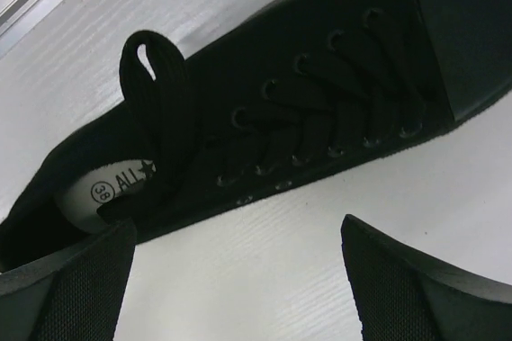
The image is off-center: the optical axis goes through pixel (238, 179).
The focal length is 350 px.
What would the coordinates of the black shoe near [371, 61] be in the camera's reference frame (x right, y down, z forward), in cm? [5.2, -4.6, 13.7]
